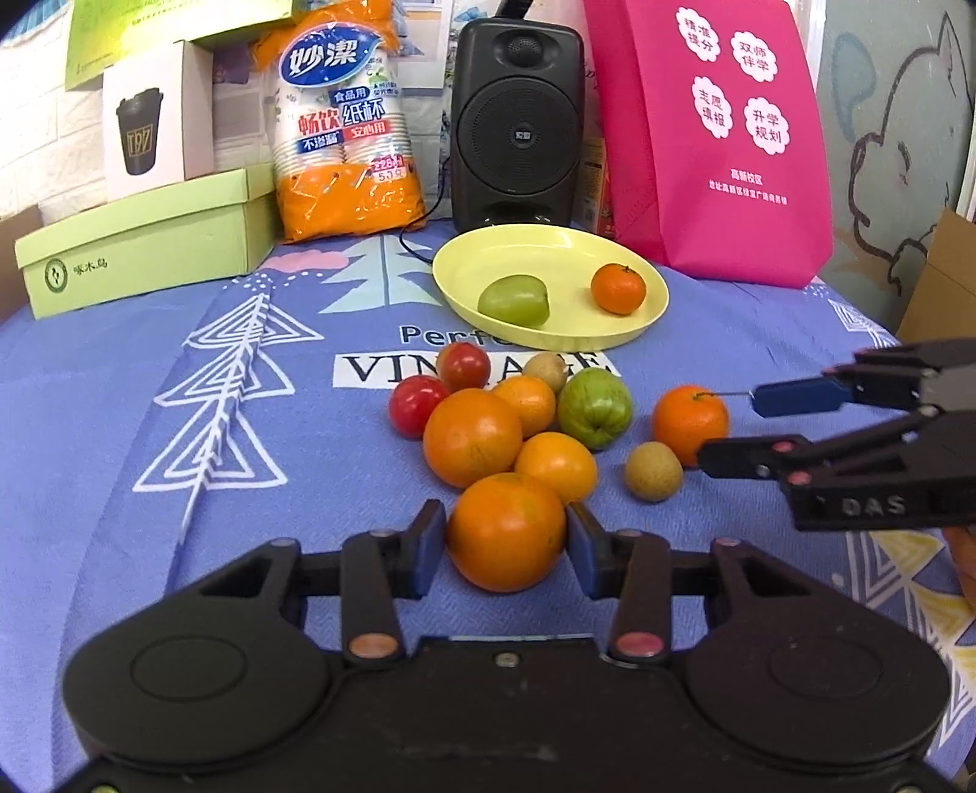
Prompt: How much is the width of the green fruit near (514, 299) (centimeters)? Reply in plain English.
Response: The green fruit near (514, 299) is approximately 4.5 centimeters in width.

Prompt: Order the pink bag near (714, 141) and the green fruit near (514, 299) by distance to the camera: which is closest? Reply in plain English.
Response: Of the pink bag near (714, 141) and the green fruit near (514, 299), the one in front from the camera's view is the green fruit.

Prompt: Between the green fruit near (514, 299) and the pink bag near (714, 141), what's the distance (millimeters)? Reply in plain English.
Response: The 3D distance between the green fruit near (514, 299) and the pink bag near (714, 141) comes to 326 millimeters.

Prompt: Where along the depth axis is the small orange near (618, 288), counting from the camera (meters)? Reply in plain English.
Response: Looking through the camera, the small orange near (618, 288) is about 0.336 meters away.

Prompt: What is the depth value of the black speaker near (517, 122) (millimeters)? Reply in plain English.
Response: Looking through the camera, the black speaker near (517, 122) is about 381 millimeters away.

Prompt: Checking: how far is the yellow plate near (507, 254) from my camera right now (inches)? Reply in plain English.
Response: In camera coordinates, the yellow plate near (507, 254) has a depth of 16.2 inches.

